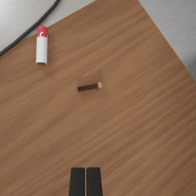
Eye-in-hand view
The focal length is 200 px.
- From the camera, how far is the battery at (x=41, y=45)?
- about 25.5 cm
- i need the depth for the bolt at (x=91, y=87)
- about 26.2 cm
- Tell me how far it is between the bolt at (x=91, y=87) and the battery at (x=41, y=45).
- about 8.4 cm
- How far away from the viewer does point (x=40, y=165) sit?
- about 24.8 cm
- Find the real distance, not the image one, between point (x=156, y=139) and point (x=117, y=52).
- about 13.5 cm
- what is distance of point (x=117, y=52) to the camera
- about 28.4 cm
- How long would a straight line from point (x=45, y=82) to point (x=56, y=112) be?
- about 4.3 cm
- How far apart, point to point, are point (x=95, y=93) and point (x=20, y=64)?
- about 10.9 cm
